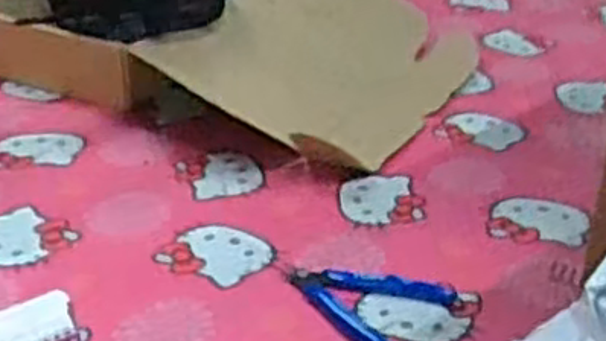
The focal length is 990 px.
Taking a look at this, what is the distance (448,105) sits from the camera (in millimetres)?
992

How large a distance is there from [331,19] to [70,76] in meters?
0.287

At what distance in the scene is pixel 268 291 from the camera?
703mm

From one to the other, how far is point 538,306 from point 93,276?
320 mm

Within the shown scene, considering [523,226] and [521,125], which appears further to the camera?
[521,125]

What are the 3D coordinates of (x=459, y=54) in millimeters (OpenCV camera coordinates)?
(172, -129, 1084)

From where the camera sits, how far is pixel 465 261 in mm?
743

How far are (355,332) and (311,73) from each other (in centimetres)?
42.0

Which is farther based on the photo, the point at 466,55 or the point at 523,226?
the point at 466,55

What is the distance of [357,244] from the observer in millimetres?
762

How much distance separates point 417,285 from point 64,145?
0.376 m

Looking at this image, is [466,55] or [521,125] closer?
[521,125]

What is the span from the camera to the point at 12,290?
2.286ft

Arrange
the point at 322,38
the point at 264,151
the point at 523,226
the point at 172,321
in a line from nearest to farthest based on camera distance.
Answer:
the point at 172,321 → the point at 523,226 → the point at 264,151 → the point at 322,38

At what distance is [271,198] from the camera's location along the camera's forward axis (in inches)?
32.32

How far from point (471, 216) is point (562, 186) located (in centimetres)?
9.2

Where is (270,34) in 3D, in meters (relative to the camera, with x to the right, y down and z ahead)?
(-0.034, -0.142, 1.033)

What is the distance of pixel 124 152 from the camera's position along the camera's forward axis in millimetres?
886

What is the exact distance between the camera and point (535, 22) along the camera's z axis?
3.945 feet

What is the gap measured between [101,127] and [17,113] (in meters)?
0.087

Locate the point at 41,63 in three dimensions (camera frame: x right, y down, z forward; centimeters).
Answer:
(-25.9, -10.7, 98.9)

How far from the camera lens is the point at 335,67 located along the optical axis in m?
1.034

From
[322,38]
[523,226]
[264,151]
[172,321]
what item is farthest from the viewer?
[322,38]
